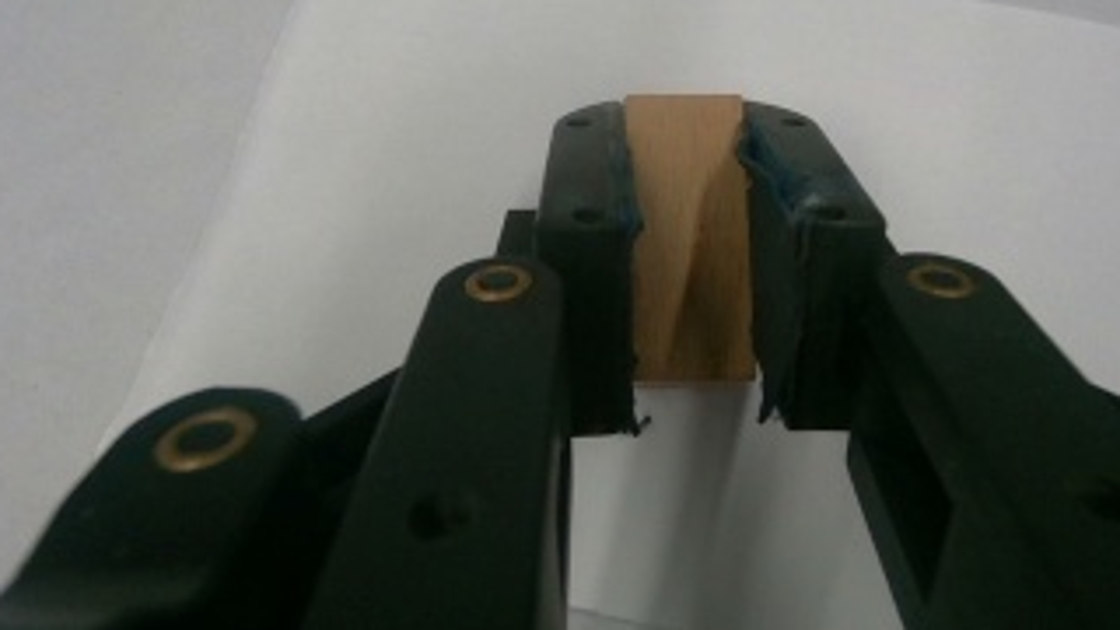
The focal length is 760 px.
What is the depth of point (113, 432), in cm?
11.0
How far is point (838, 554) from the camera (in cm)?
10.3
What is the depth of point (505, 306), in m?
0.074
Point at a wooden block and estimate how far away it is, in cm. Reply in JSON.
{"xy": [687, 229], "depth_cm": 10.1}
